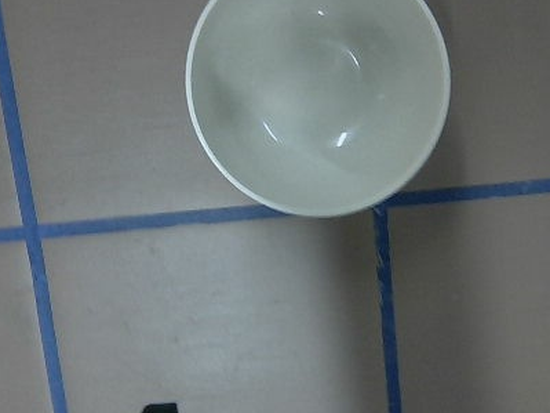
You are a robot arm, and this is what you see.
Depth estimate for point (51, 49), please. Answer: About 0.425 m
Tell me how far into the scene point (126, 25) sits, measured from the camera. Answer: About 0.421 m
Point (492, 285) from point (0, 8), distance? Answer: About 0.379 m
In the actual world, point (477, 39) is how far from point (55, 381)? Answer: About 0.377 m
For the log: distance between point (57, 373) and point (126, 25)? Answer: About 0.247 m
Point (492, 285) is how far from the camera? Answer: About 0.447 m
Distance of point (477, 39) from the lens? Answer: About 0.416 m
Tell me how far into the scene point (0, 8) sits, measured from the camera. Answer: About 0.421 m
